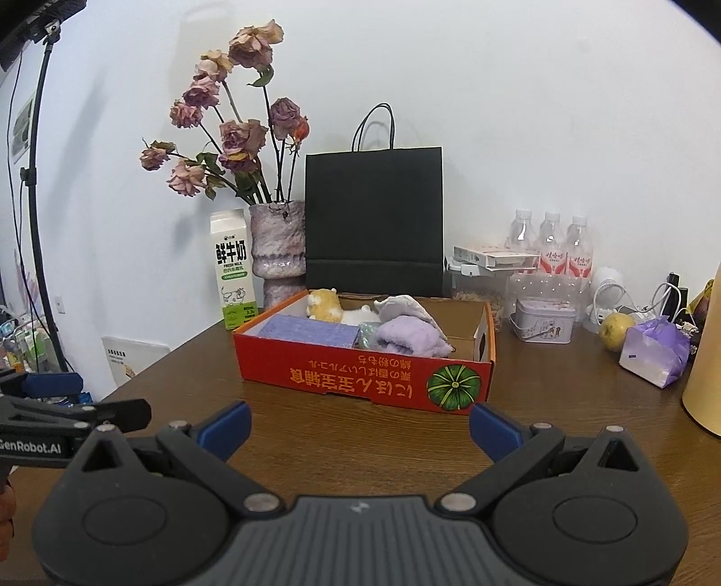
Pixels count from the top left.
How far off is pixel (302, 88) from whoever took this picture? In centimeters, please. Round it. 59cm
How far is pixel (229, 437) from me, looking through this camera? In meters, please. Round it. 0.10m
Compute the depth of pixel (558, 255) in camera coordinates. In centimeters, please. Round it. 55cm
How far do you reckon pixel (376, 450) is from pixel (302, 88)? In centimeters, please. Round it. 71cm
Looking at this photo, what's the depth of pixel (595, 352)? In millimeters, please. 474mm
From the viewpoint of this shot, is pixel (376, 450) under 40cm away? Yes
